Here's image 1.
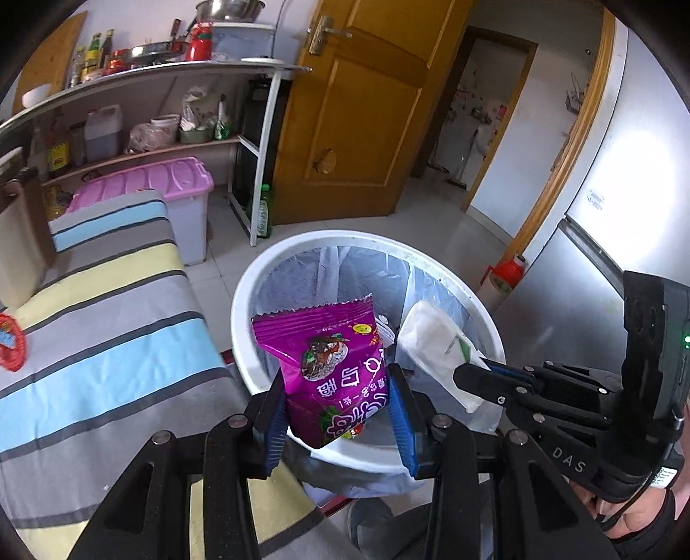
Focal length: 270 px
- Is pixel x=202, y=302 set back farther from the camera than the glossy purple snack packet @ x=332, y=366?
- yes
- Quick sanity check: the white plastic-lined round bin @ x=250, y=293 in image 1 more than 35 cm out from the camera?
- no
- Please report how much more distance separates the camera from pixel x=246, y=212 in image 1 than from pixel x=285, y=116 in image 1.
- around 26.3 cm
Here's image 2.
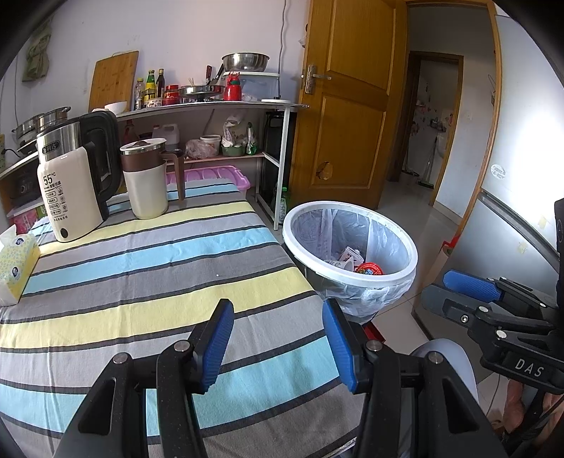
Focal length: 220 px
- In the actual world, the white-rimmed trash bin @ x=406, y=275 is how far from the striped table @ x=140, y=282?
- around 35.9 cm
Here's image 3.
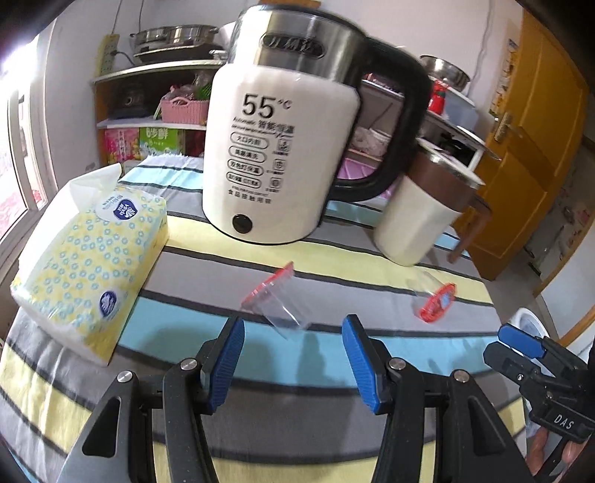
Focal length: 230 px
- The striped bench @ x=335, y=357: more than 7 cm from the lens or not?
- yes
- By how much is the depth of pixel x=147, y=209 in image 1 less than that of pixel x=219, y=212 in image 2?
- 14.5 cm
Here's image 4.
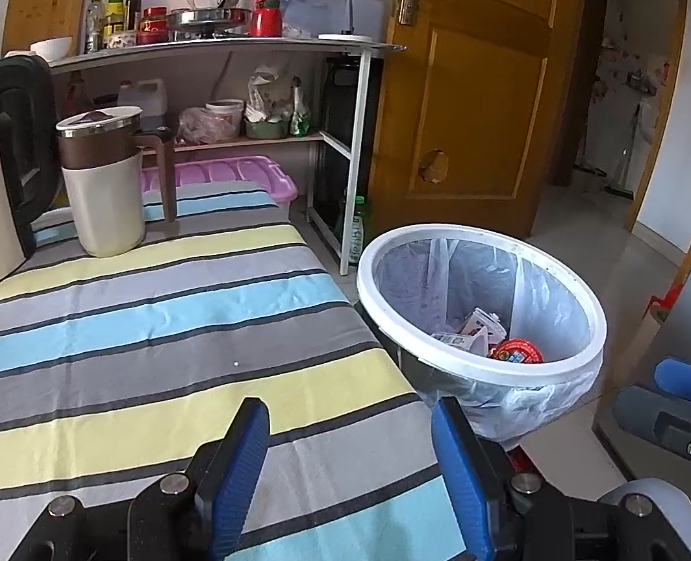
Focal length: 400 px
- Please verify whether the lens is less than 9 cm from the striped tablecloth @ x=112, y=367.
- no
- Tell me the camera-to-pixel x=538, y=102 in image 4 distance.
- around 131.2 cm
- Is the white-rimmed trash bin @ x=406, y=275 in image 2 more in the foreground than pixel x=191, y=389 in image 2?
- no
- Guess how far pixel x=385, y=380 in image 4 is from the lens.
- around 25.3 cm
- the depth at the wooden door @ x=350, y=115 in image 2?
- around 120.0 cm
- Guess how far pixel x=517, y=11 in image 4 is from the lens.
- around 107.4 cm
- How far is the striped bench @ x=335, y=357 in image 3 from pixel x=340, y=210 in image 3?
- around 20.8 cm
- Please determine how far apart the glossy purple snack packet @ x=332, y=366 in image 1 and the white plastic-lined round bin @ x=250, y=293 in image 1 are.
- around 12.0 cm
